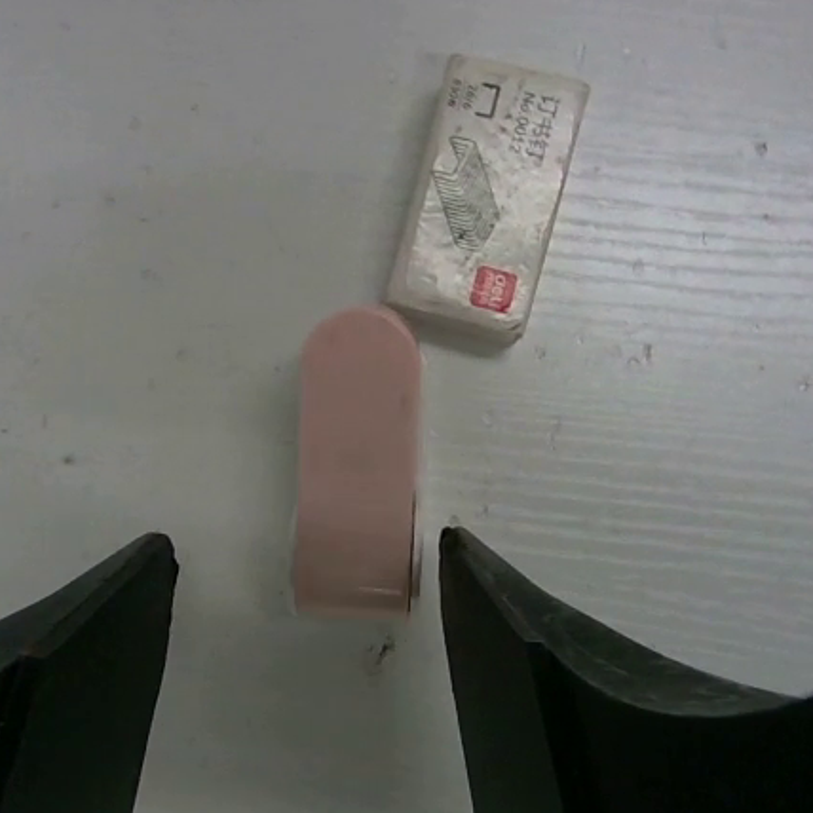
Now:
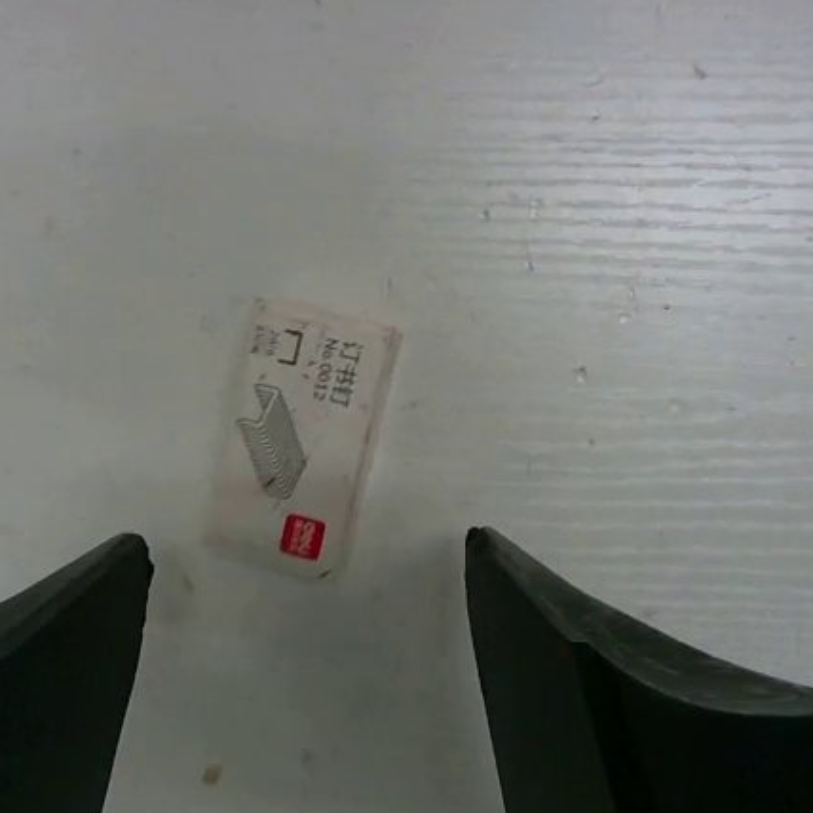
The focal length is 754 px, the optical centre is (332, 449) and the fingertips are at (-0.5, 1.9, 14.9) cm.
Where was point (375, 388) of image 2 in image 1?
[569, 141]
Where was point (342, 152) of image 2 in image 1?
out of view
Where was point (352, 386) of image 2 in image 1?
[548, 139]
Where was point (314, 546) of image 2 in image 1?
[505, 298]
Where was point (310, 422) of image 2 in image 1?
[505, 175]
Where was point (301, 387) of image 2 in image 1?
[498, 140]
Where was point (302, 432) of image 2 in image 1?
[497, 184]
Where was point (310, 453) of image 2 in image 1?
[504, 205]
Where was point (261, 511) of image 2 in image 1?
[452, 264]
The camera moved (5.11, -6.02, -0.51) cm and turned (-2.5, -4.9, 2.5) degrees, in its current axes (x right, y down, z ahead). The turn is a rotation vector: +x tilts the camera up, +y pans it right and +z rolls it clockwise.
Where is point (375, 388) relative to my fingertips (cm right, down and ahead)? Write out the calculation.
Same point in image 1: (569, 141)
Lens distortion: small
Corrected for the turn = (569, 141) rotated by (2.5, 4.9, -2.5) degrees = (632, 79)
Parallax in y = 79 - 388 = -309 px
Pixels from centre = 79 - 449 = -370 px
Depth = (focal length * move down - pixels from centre * move ahead) / parallax = (754 * (-6.02) - (-370) * (-0.51)) / (-309) = (-4539.08 - 188.7) / (-309) = -4727.78 / (-309) = 15.3 cm
Right of the camera = (x - centre x) * depth / focal length = (375 - 332) * 15.3 / 754 = 0.9 cm
Down from the camera = (y - centre y) * depth / focal length = (388 - 449) * 15.3 / 754 = -1.2 cm
Offset = (right, down, depth) - fingertips = (0.9, -1.2, 15.3) - (-0.5, 1.9, 14.9) = (1.4, -3.1, 0.4) cm
Between the fingers? no
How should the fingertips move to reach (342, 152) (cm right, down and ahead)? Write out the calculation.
Same point in image 1: out of view, so can't triangulate
Depth by eye ≈ 16.4 cm
Right of the camera = (x - centre x) * depth / focal length = (342 - 332) * 16.4 / 754 = 0.2 cm
Down from the camera = (y - centre y) * depth / focal length = (152 - 449) * 16.4 / 754 = -6.5 cm
Offset = (right, down, depth) - fingertips = (0.2, -6.5, 16.4) - (-0.5, 1.9, 14.9) = (0.7, -8.4, 1.5) cm
Between the fingers? no
